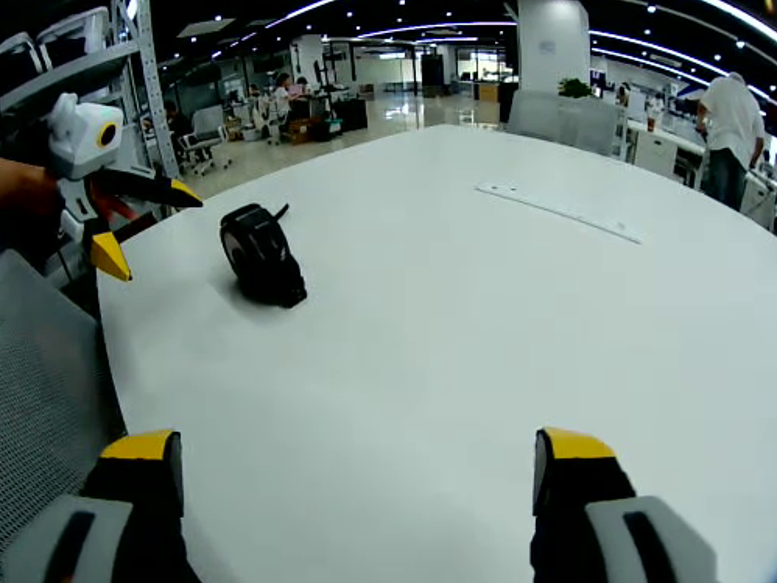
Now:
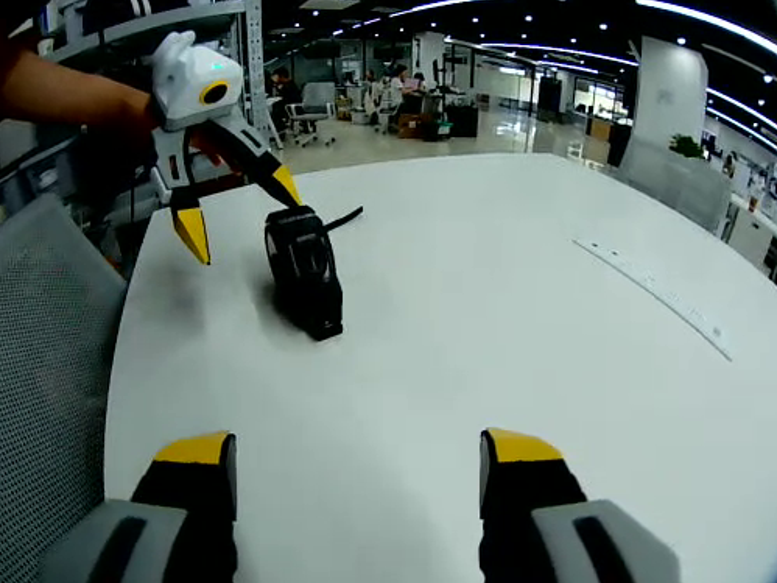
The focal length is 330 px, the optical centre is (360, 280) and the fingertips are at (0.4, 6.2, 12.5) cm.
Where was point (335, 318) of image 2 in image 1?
[299, 286]
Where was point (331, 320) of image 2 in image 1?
[297, 288]
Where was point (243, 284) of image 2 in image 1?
[207, 287]
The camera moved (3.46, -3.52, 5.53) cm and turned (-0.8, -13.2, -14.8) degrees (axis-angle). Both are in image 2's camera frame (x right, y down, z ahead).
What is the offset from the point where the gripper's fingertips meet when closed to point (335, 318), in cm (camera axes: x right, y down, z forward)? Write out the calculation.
Same point in image 1: (299, 286)
Lens distortion: small
With the camera's turn undone = (299, 286) rotated by (0.8, 13.2, 14.8) degrees = (376, 276)
Parallax in y = 276 - 318 = -42 px
Pixels from centre = 276 - 280 = -4 px
Depth = (focal length · move down - pixels from centre · move ahead) / parallax = (330 · (-3.52) - (-4) · 5.53) / (-42) = (-1161.6 - (-22.12)) / (-42) = -1139.48 / (-42) = 27.1 cm
Right of the camera = (x - centre x) · depth / focal length = (335 - 360) · 27.1 / 330 = -2.1 cm
Down from the camera = (y - centre y) · depth / focal length = (318 - 280) · 27.1 / 330 = 3.1 cm
Offset = (right, down, depth) - fingertips = (-2.1, 3.1, 27.1) - (0.4, 6.2, 12.5) = (-2.5, -3.1, 14.6) cm
Between the fingers? no
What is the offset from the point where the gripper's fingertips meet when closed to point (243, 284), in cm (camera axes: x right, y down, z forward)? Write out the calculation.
Same point in image 1: (207, 287)
Lens distortion: too large to triangulate
Estimated depth ≈ 32.8 cm
Right of the camera ≈ -12.2 cm
Down from the camera ≈ 0.4 cm
Offset = (right, down, depth) - fingertips = (-12.2, 0.4, 32.8) - (0.4, 6.2, 12.5) = (-12.6, -5.8, 20.3) cm
Between the fingers? no
